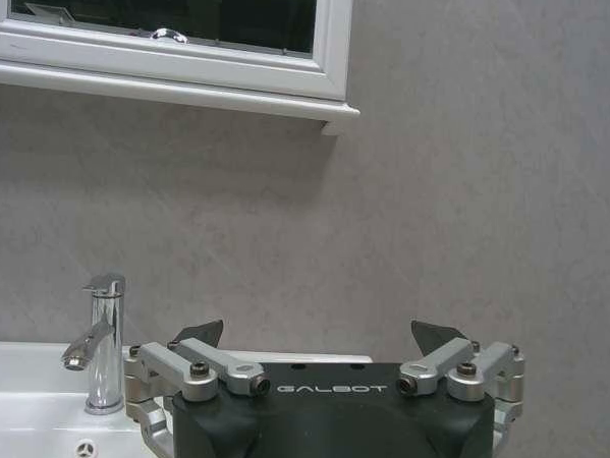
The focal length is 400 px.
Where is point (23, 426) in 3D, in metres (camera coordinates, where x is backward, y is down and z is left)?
(-0.497, 0.256, 0.363)

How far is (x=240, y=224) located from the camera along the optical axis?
642 mm

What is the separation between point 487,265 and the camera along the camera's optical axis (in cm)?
70.6

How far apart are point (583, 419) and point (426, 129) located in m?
0.62

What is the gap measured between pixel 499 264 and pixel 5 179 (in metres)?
0.82

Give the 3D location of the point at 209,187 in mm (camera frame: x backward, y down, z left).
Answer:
(-633, -66, 153)

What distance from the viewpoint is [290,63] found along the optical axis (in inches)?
21.12

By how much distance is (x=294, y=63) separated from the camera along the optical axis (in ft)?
1.76

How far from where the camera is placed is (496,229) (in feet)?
2.32

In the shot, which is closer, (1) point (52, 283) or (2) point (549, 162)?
(1) point (52, 283)

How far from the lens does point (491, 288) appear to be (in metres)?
0.71

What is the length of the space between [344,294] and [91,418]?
41.3cm

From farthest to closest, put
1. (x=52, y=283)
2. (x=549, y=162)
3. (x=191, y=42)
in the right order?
(x=549, y=162), (x=52, y=283), (x=191, y=42)

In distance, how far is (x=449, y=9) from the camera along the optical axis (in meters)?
0.68

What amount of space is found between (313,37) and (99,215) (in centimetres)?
41.5

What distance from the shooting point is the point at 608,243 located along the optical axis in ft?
2.43

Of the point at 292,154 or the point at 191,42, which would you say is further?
the point at 292,154

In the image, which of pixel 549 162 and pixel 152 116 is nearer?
pixel 152 116

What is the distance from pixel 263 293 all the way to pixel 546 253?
1.690ft

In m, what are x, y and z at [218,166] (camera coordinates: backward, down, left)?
(-0.634, -0.100, 0.138)

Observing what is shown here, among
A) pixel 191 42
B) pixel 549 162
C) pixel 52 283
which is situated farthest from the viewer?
pixel 549 162

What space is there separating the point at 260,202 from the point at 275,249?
0.269 feet

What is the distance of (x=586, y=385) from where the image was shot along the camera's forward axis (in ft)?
2.43
